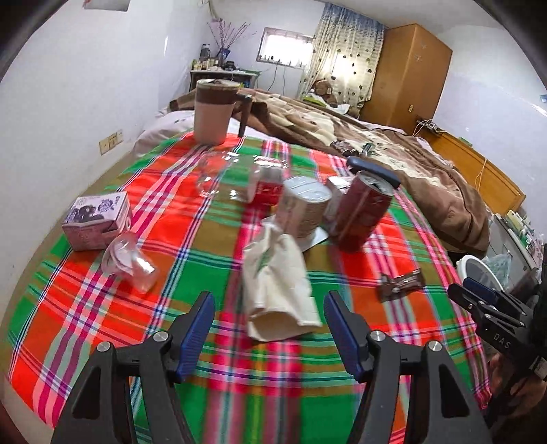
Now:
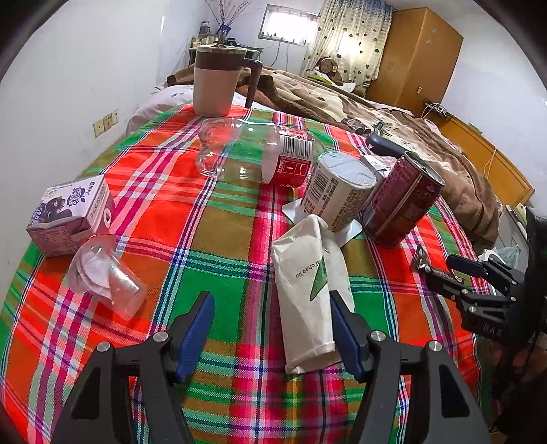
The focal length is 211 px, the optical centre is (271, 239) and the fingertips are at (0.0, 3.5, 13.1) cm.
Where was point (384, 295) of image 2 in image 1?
[341, 286]
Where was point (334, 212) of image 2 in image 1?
[297, 222]
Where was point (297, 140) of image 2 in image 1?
[271, 168]
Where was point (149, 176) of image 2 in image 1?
[159, 195]
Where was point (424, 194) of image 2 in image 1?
[372, 204]
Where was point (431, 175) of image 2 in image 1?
[384, 188]
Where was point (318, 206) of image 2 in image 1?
[284, 217]
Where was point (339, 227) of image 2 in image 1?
[304, 234]
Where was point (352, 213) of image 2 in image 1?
[312, 223]
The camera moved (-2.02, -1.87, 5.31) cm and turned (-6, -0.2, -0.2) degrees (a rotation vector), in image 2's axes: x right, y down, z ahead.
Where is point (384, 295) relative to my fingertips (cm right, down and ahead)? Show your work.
Same point in image 1: (341, 286)
Lens distortion: too large to triangulate
Depth by eye: about 14.7 cm
Right of the camera: about 9.0 cm
Down from the camera: about 4.5 cm
From the fingertips = (right, down, depth) - fingertips = (9.0, 4.5, 14.7) - (0.0, 3.5, 13.1) = (9.0, 1.0, 1.6) cm
Is that point where the fingertips would close? no
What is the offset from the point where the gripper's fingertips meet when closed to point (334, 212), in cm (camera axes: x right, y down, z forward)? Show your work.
Same point in image 1: (297, 222)
Lens distortion: small
Corrected for the turn = (297, 222) rotated by (6, 0.2, 0.2) degrees = (298, 200)
Disparity in x = 298 - 334 = -36 px
Pixels from centre = 298 - 271 = 27 px
Depth = (focal length * move right - pixels from centre * move ahead) / disparity = (211 * (-2.02) - 27 * 5.31) / (-36) = (-426.22 - 143.37) / (-36) = -569.59 / (-36) = 15.8 cm
Right of the camera: about 5.0 cm
Down from the camera: about -2.1 cm
From the fingertips = (right, down, depth) - fingertips = (5.0, -2.1, 15.8) - (0.0, 3.5, 13.1) = (5.0, -5.6, 2.7) cm
Is that point where the fingertips would close? no
